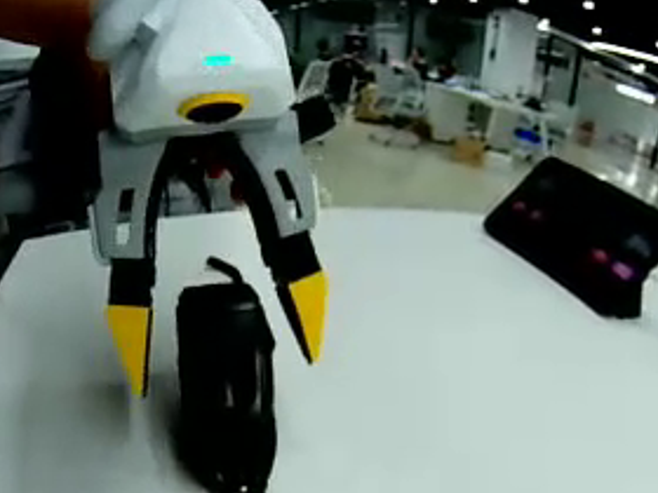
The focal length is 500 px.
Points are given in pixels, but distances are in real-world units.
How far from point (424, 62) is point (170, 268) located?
5.539 m

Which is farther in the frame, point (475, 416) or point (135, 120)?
point (475, 416)

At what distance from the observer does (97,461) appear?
0.766ft

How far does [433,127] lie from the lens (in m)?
4.472

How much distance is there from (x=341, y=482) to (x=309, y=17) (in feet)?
19.177

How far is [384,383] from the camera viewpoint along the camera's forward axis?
314 mm

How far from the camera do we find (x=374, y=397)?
0.302m

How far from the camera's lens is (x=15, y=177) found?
3.347 feet

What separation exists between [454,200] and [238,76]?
2993mm

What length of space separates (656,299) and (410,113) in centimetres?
438.7

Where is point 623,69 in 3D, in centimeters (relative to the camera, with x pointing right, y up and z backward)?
(326.2, 226.6, -471.2)

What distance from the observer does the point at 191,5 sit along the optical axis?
7.78 inches

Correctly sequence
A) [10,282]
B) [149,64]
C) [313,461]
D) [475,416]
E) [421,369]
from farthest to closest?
[10,282]
[421,369]
[475,416]
[313,461]
[149,64]

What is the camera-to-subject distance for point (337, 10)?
534.0 centimetres

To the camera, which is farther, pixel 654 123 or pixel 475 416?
pixel 654 123

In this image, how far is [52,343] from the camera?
33.4cm

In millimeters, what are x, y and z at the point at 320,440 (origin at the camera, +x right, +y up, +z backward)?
(-4, -109, -266)

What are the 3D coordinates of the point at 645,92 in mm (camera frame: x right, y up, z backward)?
(3464, 2008, -4623)

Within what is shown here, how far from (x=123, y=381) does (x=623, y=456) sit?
0.338m

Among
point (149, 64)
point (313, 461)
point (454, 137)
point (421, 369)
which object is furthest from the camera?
point (454, 137)

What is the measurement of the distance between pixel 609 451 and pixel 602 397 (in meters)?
0.056

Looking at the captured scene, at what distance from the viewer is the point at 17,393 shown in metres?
0.279

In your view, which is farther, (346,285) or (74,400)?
(346,285)
